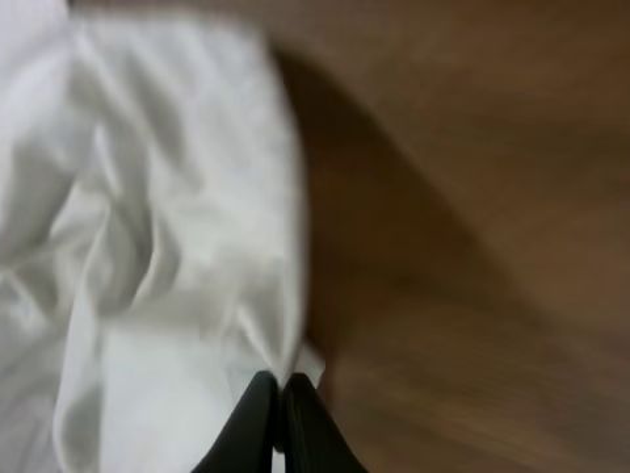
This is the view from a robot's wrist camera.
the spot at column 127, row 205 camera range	20.8 centimeters
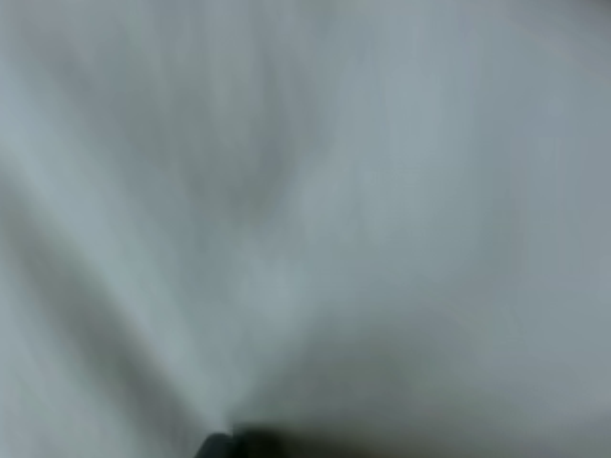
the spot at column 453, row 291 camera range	9.2 centimeters
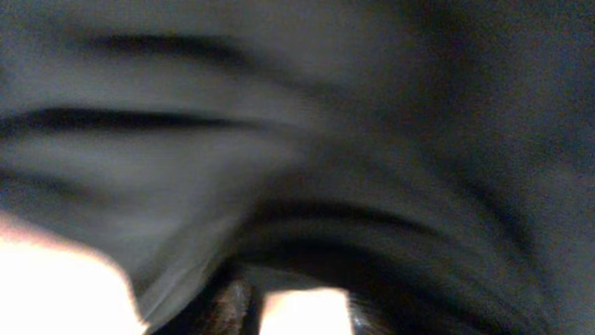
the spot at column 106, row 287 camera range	14.8 centimeters
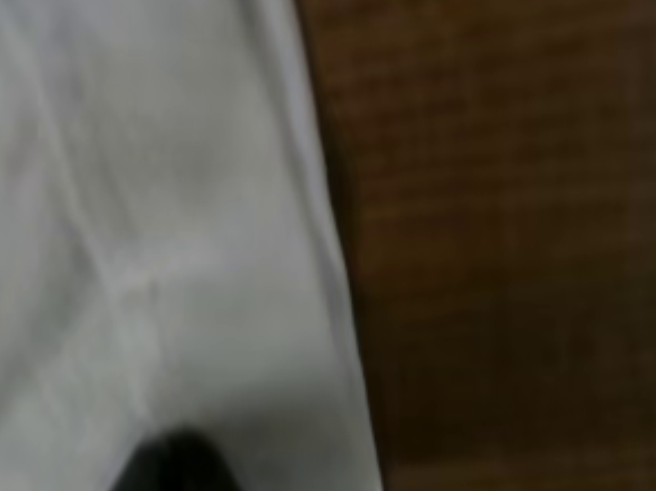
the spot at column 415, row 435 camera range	9.2 centimeters
